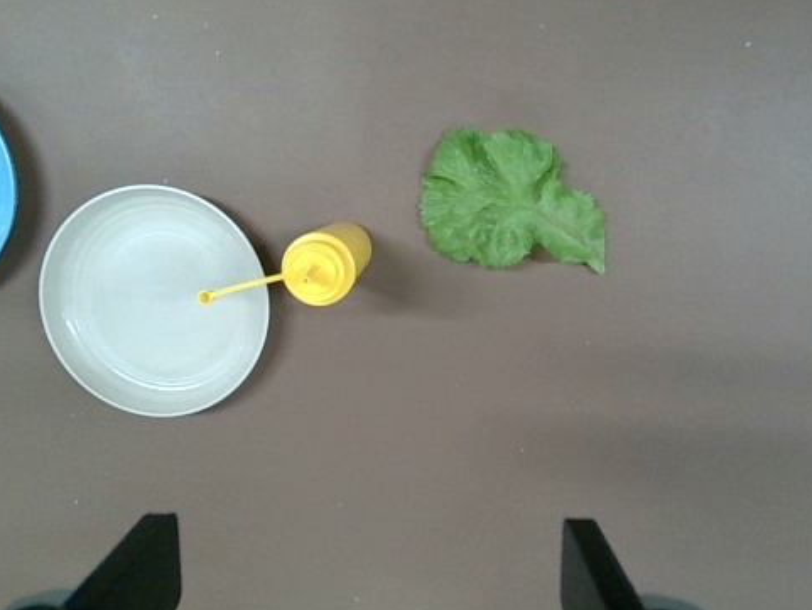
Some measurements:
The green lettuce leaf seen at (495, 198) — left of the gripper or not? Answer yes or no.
no
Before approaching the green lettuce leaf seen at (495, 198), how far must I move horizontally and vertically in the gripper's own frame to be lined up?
right 3.0 in, up 3.7 in
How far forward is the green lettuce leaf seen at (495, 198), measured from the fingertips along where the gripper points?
approx. 15.1 in
